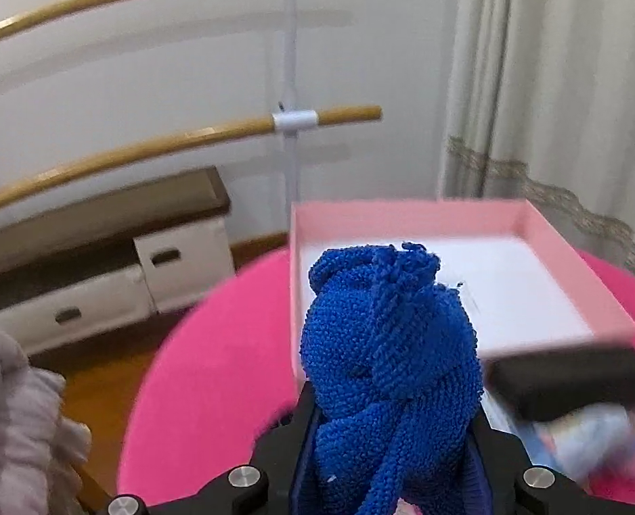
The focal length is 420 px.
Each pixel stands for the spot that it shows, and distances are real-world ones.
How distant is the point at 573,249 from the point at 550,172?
1.08m

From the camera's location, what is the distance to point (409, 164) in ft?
6.64

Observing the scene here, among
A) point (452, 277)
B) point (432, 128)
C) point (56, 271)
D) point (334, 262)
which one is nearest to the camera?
point (334, 262)

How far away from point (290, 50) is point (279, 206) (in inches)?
28.14

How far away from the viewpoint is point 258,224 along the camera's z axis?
5.939 ft

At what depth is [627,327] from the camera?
316 mm

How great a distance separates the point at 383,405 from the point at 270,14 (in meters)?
1.57

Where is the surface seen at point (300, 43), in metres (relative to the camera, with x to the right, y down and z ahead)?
(-0.087, -0.814, 1.499)

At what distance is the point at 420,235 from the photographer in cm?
51.3

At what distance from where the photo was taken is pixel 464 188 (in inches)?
70.88

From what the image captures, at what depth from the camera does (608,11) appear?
0.93m

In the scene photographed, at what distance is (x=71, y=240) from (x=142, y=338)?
1.490ft

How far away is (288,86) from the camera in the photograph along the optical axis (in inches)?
51.72

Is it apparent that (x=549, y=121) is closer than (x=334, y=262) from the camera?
No

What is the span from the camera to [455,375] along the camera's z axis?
0.09 metres

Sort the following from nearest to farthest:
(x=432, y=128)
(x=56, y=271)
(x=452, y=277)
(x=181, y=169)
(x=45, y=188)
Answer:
1. (x=452, y=277)
2. (x=45, y=188)
3. (x=56, y=271)
4. (x=181, y=169)
5. (x=432, y=128)

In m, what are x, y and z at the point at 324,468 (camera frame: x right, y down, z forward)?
(0.000, 0.046, 0.087)

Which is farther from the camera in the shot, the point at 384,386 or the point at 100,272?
the point at 100,272

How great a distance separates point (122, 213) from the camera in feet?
4.36

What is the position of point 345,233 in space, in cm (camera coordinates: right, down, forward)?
(3.2, -2.8, 50.2)

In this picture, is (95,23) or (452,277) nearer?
(452,277)

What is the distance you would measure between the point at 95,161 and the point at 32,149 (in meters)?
0.43

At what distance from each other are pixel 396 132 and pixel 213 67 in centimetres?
89.0
